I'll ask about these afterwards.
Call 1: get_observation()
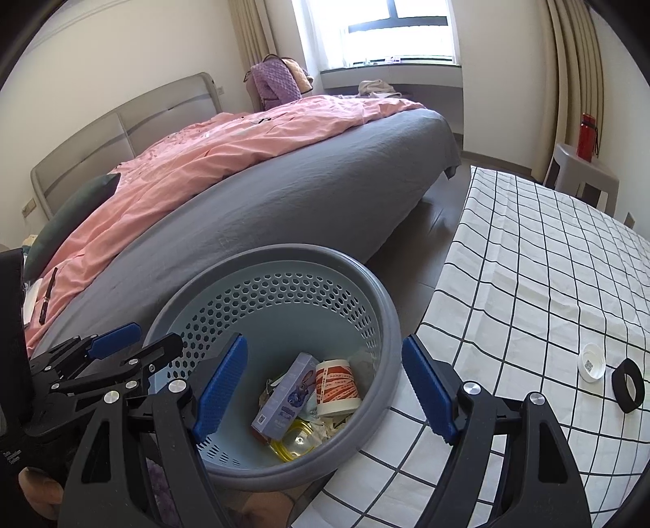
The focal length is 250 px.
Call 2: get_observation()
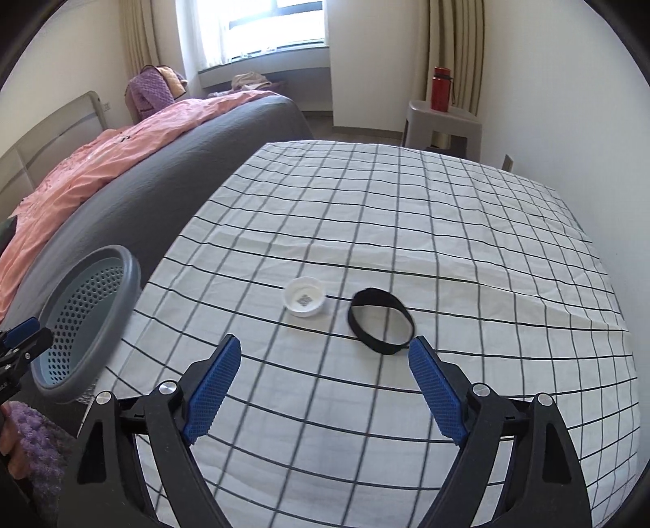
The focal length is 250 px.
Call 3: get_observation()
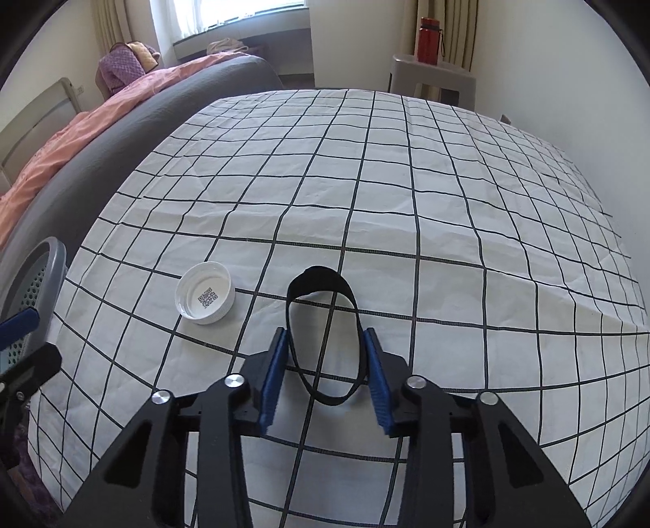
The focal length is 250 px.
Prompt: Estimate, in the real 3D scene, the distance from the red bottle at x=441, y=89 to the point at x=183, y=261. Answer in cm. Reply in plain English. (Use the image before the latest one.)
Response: Estimated: 97.1 cm.

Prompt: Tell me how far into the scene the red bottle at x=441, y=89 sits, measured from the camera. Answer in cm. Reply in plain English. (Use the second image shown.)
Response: 65.9 cm from the camera.

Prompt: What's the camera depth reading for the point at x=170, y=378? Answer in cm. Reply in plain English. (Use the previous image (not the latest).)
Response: It's about 18.0 cm away.

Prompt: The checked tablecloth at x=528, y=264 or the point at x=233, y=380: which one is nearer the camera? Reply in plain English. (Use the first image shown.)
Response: The point at x=233, y=380 is the nearer one.

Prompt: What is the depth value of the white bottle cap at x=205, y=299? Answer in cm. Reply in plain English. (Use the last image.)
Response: Around 14.4 cm.

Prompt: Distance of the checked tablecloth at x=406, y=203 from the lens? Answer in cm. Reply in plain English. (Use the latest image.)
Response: The checked tablecloth at x=406, y=203 sits about 17.8 cm away.

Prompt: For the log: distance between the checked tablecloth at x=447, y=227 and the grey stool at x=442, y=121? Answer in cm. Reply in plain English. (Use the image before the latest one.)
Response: The distance is about 66.2 cm.

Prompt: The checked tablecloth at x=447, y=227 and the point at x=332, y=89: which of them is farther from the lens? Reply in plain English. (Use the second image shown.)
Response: The point at x=332, y=89 is more distant.

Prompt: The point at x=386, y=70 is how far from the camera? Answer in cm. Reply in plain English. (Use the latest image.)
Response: Looks like 124.1 cm.

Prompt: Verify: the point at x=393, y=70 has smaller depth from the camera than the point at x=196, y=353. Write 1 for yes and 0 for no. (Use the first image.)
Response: 0

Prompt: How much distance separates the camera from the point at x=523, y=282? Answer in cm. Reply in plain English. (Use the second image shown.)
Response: That's 22.2 cm.

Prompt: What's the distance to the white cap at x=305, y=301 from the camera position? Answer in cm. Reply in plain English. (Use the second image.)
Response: 23.1 cm or so.

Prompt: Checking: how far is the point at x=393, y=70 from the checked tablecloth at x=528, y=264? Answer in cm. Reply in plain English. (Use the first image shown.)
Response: ~220.6 cm

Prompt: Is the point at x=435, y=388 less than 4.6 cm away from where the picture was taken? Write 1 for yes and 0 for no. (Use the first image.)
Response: 0

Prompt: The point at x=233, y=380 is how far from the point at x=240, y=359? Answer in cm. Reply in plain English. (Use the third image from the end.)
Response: The distance is about 1.2 cm.

